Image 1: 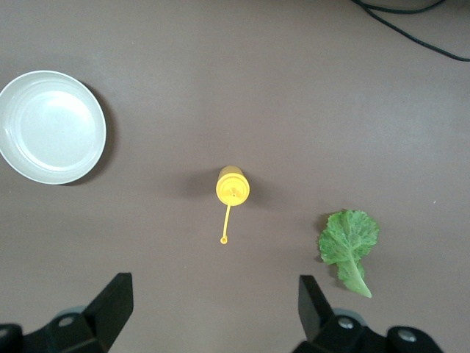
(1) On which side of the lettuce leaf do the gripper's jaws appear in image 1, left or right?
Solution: Left.
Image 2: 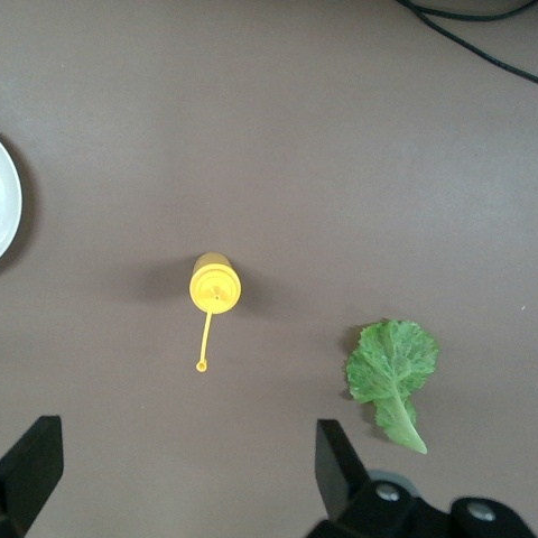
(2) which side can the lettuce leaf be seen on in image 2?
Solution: Right.
